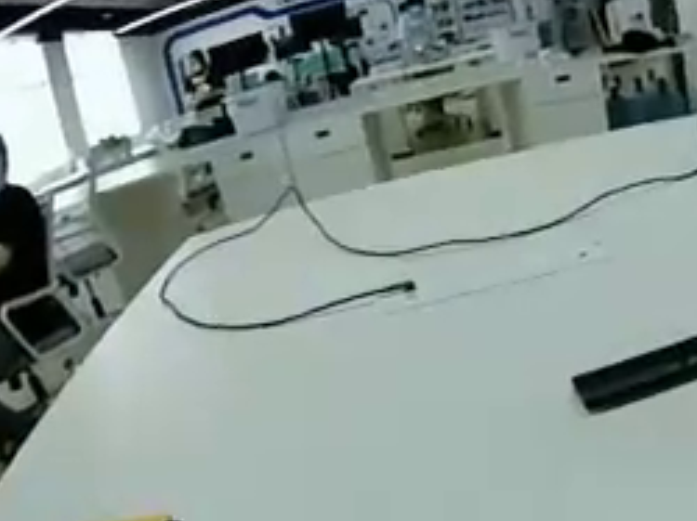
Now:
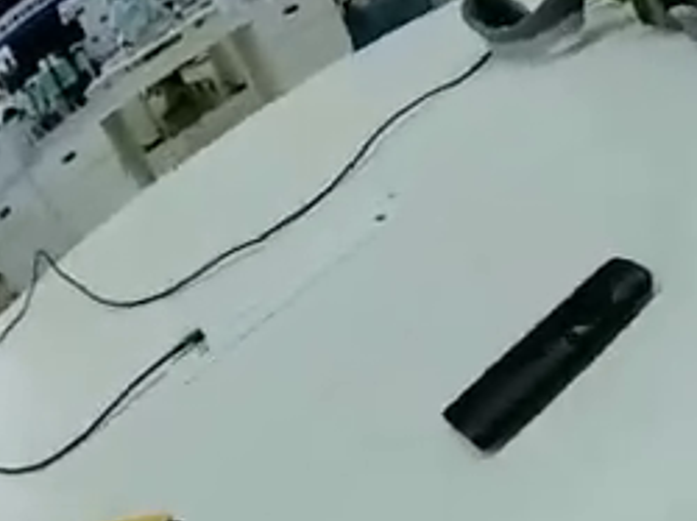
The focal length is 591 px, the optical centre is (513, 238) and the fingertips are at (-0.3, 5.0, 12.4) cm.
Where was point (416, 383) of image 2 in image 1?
[562, 360]
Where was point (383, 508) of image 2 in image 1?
[500, 425]
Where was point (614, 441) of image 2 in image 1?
[685, 432]
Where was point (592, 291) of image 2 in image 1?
out of view
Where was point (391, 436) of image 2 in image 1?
[529, 386]
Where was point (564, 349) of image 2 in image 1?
[677, 367]
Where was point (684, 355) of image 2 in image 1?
out of view
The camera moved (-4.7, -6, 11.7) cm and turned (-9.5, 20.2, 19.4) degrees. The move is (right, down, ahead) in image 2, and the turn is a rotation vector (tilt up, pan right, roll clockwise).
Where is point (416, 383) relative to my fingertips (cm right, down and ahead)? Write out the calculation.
Match in image 1: (562, 360)
Lens distortion: small
Without the rotation = (562, 360) rotated by (9.5, -20.2, -19.4) degrees = (376, 275)
Parallax in y = 275 - 383 = -108 px
Pixels from centre = 275 - 238 = 37 px
Depth = (focal length * move down - pixels from centre * move ahead) / parallax = (591 * (-6) - 37 * 11.7) / (-108) = (-3546 - 432.9) / (-108) = -3978.9 / (-108) = 36.8 cm
Right of the camera: about -6.2 cm
Down from the camera: about 9.3 cm
From the fingertips = (right, down, depth) - fingertips = (-6.2, 9.3, 36.8) - (-0.3, 5.0, 12.4) = (-5.9, 4.3, 24.4) cm
Between the fingers? no
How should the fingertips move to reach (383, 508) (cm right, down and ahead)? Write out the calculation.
Match in image 1: (500, 425)
Lens distortion: too large to triangulate
Depth by eye: about 29.3 cm
Right of the camera: about -7.1 cm
Down from the camera: about 14.7 cm
From the fingertips = (right, down, depth) - fingertips = (-7.1, 14.7, 29.3) - (-0.3, 5.0, 12.4) = (-6.8, 9.7, 16.9) cm
Between the fingers? no
